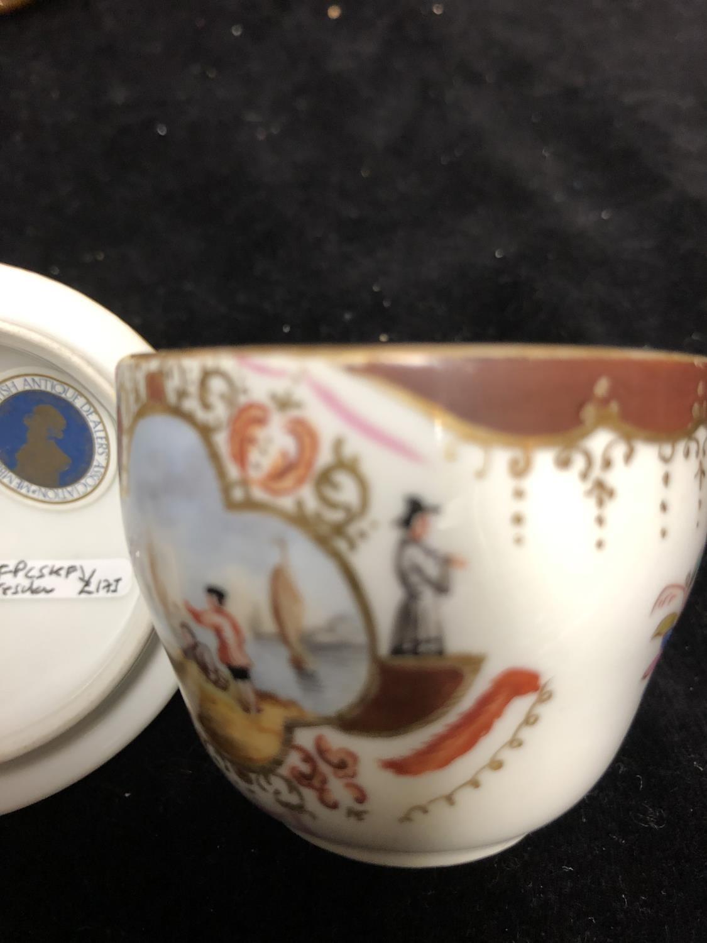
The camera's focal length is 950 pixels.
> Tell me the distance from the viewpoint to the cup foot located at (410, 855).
0.118 meters.
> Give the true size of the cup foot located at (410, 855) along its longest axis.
0.029 meters.
